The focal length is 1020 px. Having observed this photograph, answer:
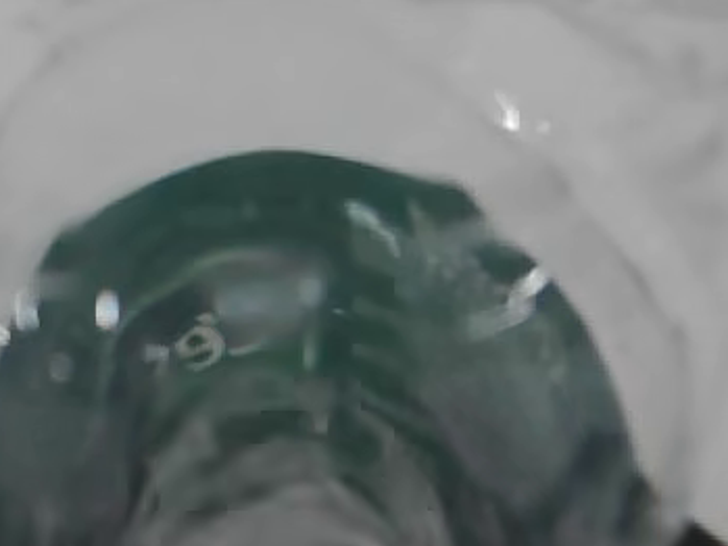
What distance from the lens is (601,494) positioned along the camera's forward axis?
0.290 feet

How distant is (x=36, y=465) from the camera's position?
0.09 metres

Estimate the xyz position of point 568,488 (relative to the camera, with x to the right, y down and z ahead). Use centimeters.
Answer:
(1.7, 1.8, 8.9)

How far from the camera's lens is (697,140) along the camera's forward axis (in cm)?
23.3

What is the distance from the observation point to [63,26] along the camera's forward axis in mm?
296

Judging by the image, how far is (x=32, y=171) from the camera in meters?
0.23

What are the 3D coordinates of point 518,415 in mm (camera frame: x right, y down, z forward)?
(15, 13, 101)

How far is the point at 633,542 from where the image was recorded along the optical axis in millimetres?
82

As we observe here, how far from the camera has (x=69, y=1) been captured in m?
0.31

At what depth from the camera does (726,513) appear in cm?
15.3
